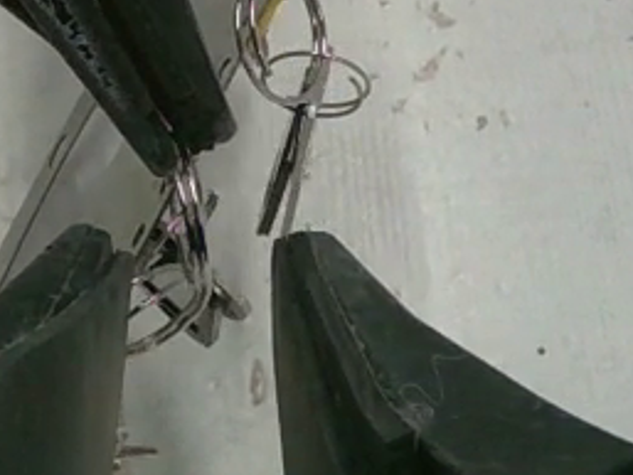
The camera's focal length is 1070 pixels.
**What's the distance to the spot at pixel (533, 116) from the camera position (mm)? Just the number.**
297

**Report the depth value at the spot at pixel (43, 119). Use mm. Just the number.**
284

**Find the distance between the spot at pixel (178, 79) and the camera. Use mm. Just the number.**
140

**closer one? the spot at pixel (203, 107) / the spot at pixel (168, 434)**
spot at pixel (203, 107)

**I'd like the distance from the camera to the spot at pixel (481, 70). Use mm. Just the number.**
299

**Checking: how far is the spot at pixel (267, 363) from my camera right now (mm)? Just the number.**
275

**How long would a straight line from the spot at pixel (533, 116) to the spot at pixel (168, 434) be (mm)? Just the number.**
129

